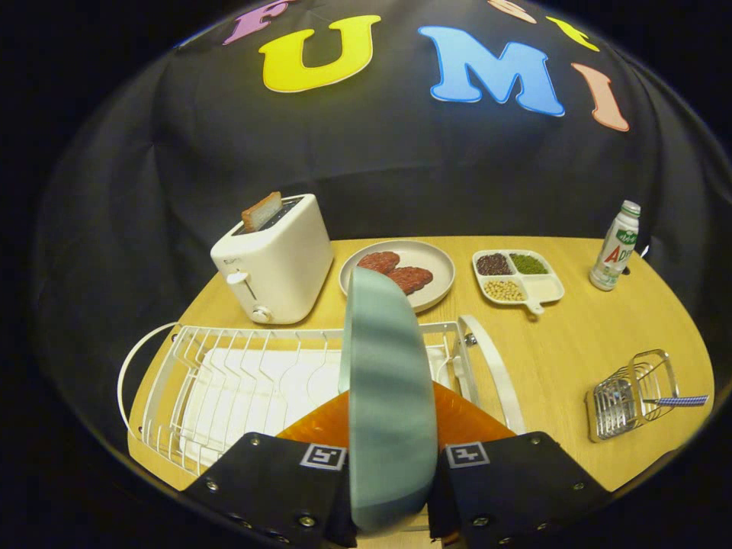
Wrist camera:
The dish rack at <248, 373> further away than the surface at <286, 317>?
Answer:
no
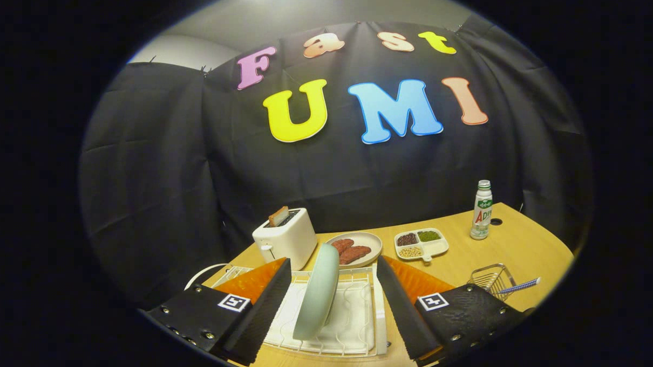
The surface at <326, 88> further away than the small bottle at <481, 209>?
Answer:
yes
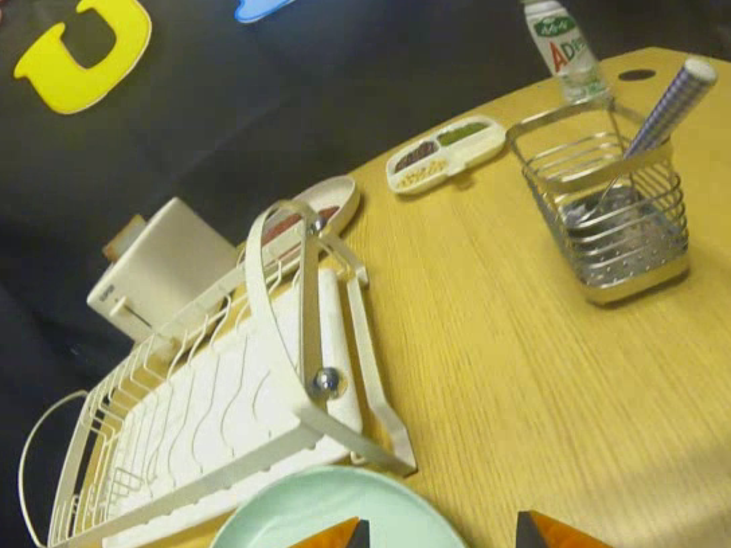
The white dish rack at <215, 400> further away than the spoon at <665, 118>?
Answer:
yes
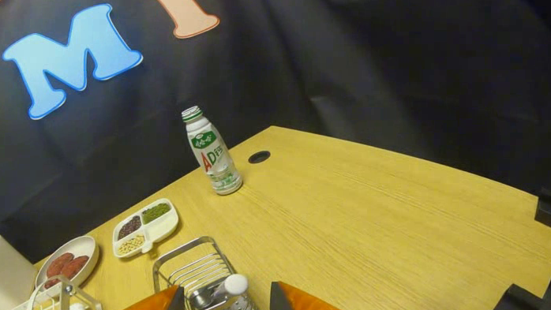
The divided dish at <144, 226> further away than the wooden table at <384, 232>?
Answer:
yes
